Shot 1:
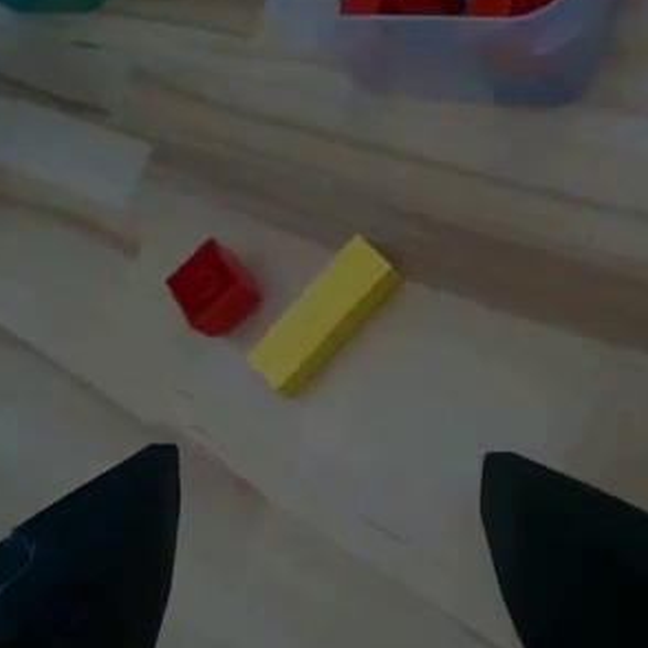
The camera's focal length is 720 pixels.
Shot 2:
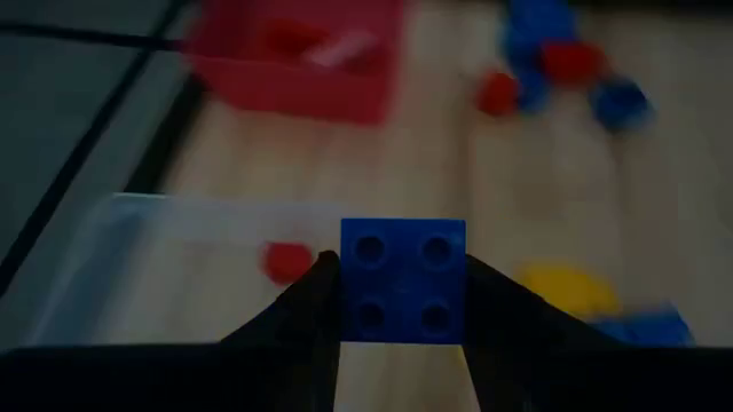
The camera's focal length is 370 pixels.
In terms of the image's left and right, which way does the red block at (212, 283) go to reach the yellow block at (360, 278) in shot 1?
right
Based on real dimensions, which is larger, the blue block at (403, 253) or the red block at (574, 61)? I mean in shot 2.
the red block
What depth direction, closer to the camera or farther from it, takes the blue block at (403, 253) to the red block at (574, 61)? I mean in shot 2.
farther
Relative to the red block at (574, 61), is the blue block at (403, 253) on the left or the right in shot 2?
left
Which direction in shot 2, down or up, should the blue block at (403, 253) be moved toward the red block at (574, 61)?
up
